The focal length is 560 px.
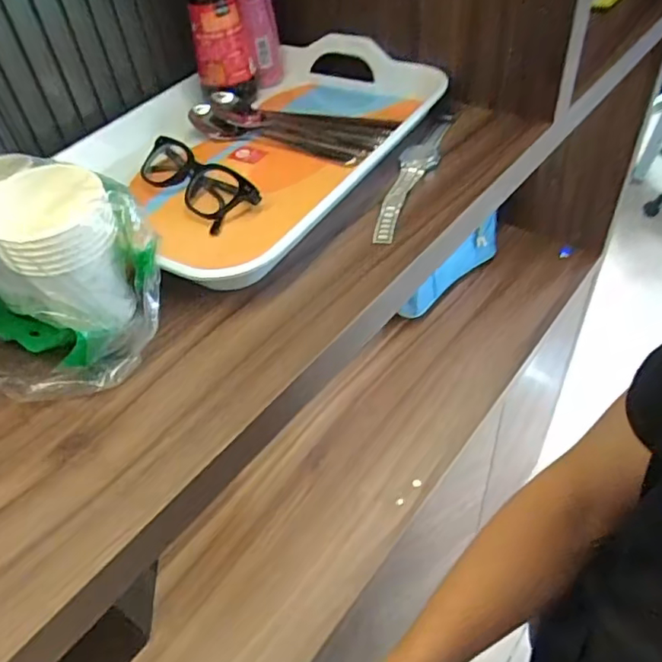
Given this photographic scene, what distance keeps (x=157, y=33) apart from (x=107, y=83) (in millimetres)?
71

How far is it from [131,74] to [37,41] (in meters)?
0.104

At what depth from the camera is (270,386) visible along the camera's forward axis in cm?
35.5

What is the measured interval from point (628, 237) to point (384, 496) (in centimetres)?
184.8

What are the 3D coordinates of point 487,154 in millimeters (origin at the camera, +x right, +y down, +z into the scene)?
(142, -160, 512)

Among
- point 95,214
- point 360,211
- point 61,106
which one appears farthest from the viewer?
point 61,106

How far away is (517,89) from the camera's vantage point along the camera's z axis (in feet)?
1.736

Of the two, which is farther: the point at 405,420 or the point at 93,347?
the point at 405,420

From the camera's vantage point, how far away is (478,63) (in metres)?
0.526

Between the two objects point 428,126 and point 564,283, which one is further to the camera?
point 564,283

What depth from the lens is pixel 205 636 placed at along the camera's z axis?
638mm

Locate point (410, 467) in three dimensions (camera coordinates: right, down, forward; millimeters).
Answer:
(110, 189, 779)

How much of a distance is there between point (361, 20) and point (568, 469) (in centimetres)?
47.2

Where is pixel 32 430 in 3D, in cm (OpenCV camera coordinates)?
(-18.2, 6.1, 34.4)

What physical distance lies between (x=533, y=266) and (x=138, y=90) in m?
0.711

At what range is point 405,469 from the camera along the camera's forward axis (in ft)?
2.549

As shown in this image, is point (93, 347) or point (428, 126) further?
point (428, 126)

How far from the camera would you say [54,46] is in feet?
1.636

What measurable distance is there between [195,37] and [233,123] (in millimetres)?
98

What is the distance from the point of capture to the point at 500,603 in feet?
1.416

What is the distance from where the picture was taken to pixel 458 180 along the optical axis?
0.490 meters

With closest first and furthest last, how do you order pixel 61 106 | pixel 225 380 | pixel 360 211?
pixel 225 380, pixel 360 211, pixel 61 106

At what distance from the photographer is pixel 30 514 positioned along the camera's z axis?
0.304 m
